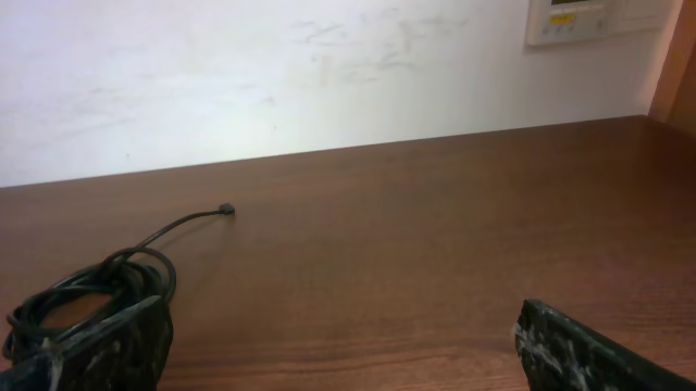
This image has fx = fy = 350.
- How far from the tips of my gripper is the coil at (99, 287) (meters)?
- Approximately 0.355 metres
